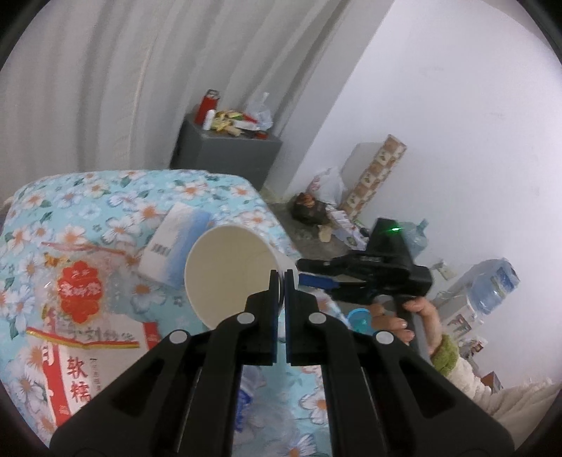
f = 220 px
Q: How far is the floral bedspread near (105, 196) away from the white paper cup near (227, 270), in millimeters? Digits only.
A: 344
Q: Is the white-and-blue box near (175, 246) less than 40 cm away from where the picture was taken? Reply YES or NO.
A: YES
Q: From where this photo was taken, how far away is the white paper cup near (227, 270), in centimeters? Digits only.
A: 14.6
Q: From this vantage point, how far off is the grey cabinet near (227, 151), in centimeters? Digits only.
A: 102.5
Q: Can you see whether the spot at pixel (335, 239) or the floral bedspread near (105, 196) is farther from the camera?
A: spot at pixel (335, 239)
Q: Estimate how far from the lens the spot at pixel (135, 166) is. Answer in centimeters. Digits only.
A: 91.3
